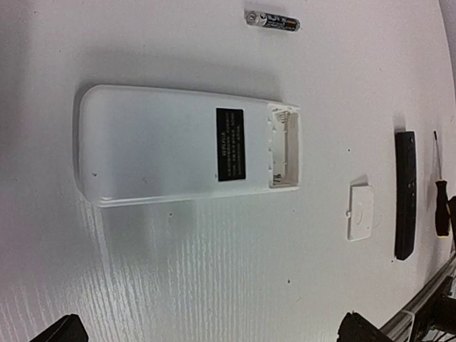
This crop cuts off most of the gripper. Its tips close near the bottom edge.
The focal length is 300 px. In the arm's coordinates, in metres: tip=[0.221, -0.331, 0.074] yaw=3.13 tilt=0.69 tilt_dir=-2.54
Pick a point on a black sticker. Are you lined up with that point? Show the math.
Black sticker: at (231, 168)
Spot straight below the gripper: (138, 276)
Offset right in the picture ≈ 0.044 m
Offset up in the picture ≈ 0.057 m
Picture right, in the arm's axes = (cos(yaw), sin(yaw)) = (cos(3.13), sin(3.13)) = (-1.000, 0.012)
Picture up, in the arm's axes = (-sin(yaw), cos(yaw)) = (-0.012, -1.000)
Move = offset right × picture right + offset up × picture up = 0.044 × (-1.000, 0.012) + 0.057 × (-0.012, -1.000) = (-0.045, -0.056) m
Target = tip + move = (0.221, -0.331) + (-0.045, -0.056) = (0.176, -0.387) m
Length of the move = √((-0.045)² + (-0.056)²) = 0.072 m
Lined up (within 0.02 m)? 0.072 ≥ 0.02, so no
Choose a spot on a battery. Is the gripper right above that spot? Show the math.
Battery: at (255, 17)
Spot straight below the gripper: (138, 276)
Offset right in the picture ≈ 0.070 m
Offset up in the picture ≈ 0.153 m
Picture right, in the arm's axes = (cos(yaw), sin(yaw)) = (cos(3.13), sin(3.13)) = (-1.000, 0.012)
Picture up, in the arm's axes = (-sin(yaw), cos(yaw)) = (-0.012, -1.000)
Move = offset right × picture right + offset up × picture up = 0.070 × (-1.000, 0.012) + 0.153 × (-0.012, -1.000) = (-0.072, -0.152) m
Target = tip + move = (0.221, -0.331) + (-0.072, -0.152) = (0.149, -0.483) m
Length of the move = √((-0.072)² + (-0.152)²) = 0.168 m
Lined up (within 0.02 m)? 0.168 ≥ 0.02, so no
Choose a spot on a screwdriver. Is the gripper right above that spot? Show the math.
Screwdriver: at (442, 210)
Spot straight below the gripper: (138, 276)
Offset right in the picture ≈ 0.414 m
Offset up in the picture ≈ -0.001 m
Picture right, in the arm's axes = (cos(yaw), sin(yaw)) = (cos(3.13), sin(3.13)) = (-1.000, 0.012)
Picture up, in the arm's axes = (-sin(yaw), cos(yaw)) = (-0.012, -1.000)
Move = offset right × picture right + offset up × picture up = 0.414 × (-1.000, 0.012) + (-0.001) × (-0.012, -1.000) = (-0.414, 0.006) m
Target = tip + move = (0.221, -0.331) + (-0.414, 0.006) = (-0.193, -0.325) m
Length of the move = √((-0.414)² + 0.006²) = 0.414 m
Lined up (within 0.02 m)? 0.414 ≥ 0.02, so no
